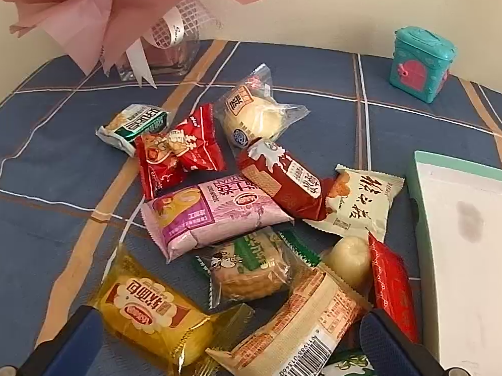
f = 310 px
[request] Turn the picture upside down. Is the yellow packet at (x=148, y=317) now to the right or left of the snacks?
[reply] right
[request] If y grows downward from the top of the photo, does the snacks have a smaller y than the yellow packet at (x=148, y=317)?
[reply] yes
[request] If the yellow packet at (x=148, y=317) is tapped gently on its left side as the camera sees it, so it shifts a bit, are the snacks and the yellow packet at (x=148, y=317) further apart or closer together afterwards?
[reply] closer together
